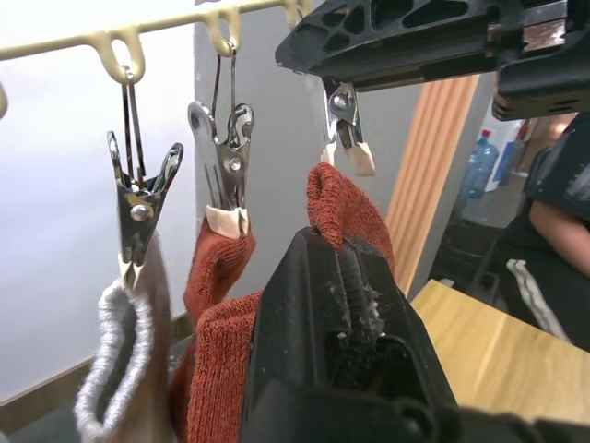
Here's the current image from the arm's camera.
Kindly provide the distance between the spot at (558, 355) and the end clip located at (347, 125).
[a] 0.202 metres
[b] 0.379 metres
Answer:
[b]
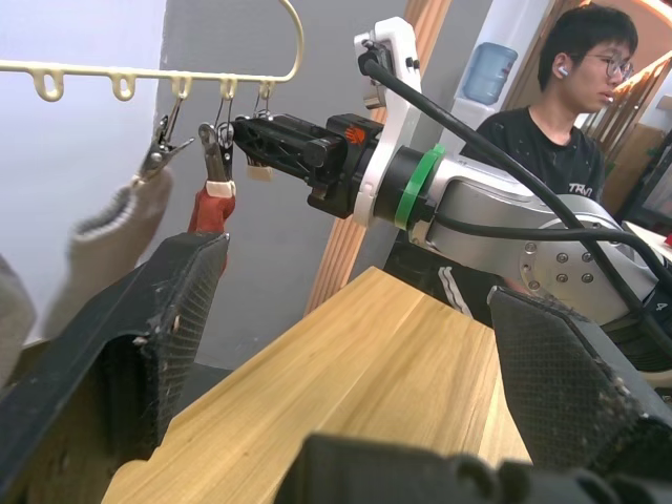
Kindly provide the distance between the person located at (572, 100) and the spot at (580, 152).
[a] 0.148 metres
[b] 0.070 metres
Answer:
[a]
